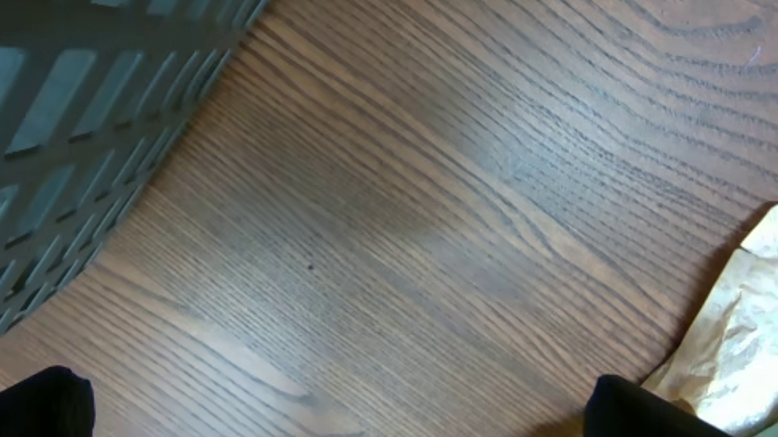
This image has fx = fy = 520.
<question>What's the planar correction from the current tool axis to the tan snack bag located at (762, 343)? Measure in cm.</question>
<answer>Right 19.6 centimetres, down 8.3 centimetres.</answer>
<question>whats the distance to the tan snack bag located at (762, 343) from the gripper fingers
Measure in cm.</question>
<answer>About 24.2 centimetres.</answer>
